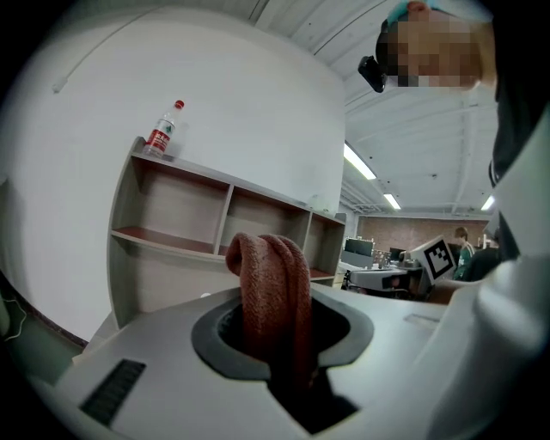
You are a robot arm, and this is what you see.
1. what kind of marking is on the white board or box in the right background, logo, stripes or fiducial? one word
fiducial
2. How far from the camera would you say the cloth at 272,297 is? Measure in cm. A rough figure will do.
In camera coordinates, the cloth at 272,297 has a depth of 8 cm.
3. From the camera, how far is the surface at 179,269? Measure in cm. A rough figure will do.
The camera sees the surface at 179,269 at a depth of 39 cm.
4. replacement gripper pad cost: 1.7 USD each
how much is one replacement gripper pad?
1.7 USD
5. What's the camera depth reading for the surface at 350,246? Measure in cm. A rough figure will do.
The estimated depth of the surface at 350,246 from the camera is 256 cm.
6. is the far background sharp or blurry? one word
blurry
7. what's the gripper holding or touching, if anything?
a reddish-brown cloth
